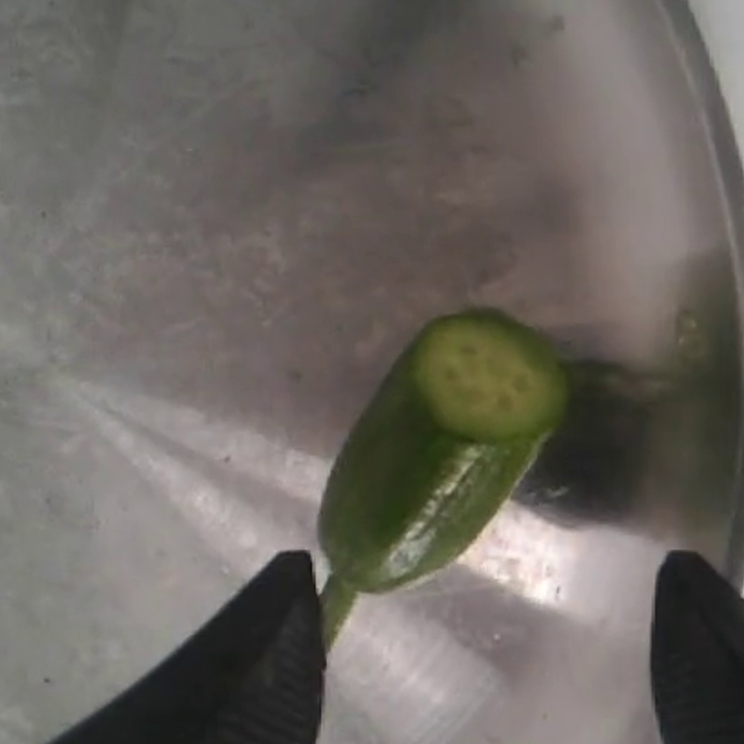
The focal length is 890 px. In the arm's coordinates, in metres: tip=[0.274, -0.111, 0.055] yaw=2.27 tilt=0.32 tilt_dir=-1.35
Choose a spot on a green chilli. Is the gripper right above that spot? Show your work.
Green chilli: at (445, 447)
Spot straight below the gripper: (541, 529)
Offset right in the picture ≈ -0.012 m
Offset up in the picture ≈ 0.018 m
Picture right, in the arm's axes = (cos(yaw), sin(yaw)) = (cos(2.27), sin(2.27)) = (-0.644, 0.765)
Picture up, in the arm's axes = (-sin(yaw), cos(yaw)) = (-0.765, -0.644)
Move = offset right × picture right + offset up × picture up = -0.012 × (-0.644, 0.765) + 0.018 × (-0.765, -0.644) = (-0.006, -0.021) m
New position = tip + move = (0.274, -0.111) + (-0.006, -0.021) = (0.268, -0.132) m
Length of the move = √((-0.006)² + (-0.021)²) = 0.022 m
Lined up (within 0.02 m)? 0.022 ≥ 0.02, so no
